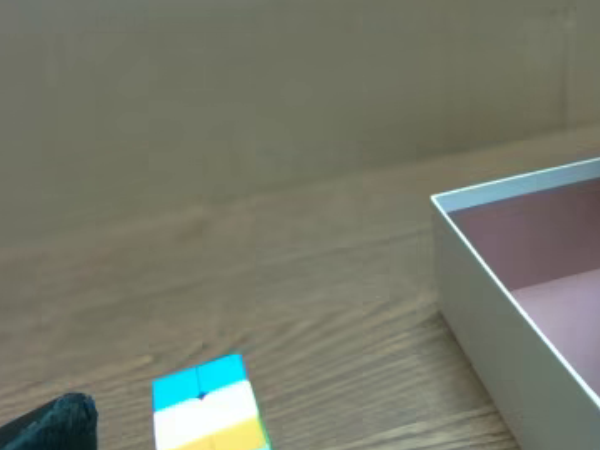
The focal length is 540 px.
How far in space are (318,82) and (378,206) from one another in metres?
0.149

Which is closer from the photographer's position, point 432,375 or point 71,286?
point 432,375

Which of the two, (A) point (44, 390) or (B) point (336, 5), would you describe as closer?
(A) point (44, 390)

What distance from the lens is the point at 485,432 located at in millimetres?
284

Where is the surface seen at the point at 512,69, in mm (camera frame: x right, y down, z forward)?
(239, -175, 587)

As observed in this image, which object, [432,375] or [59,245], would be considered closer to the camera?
[432,375]

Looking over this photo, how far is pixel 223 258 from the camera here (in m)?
0.512

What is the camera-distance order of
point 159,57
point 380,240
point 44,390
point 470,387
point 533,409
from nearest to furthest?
1. point 533,409
2. point 470,387
3. point 44,390
4. point 380,240
5. point 159,57

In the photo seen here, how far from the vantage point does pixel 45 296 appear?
513 mm

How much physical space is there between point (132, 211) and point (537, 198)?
0.440 meters

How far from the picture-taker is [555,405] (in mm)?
216

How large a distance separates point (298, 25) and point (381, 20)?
8.6 centimetres

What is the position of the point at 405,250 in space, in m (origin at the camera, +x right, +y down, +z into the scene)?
(0.091, 0.022, 0.461)

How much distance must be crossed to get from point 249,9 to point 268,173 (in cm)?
17.2

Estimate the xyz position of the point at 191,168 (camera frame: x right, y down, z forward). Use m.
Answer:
(-0.116, -0.062, 0.608)

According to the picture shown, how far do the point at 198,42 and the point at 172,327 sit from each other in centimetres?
28.4

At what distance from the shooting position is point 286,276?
0.461 m

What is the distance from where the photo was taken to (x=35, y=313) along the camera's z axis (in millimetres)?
490

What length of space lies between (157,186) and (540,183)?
414mm

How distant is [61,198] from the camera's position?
24.02 inches

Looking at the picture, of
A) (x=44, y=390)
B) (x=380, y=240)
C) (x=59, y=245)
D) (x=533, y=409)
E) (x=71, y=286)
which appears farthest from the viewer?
(x=59, y=245)

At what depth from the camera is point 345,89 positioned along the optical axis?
1.911ft

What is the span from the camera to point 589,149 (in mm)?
565
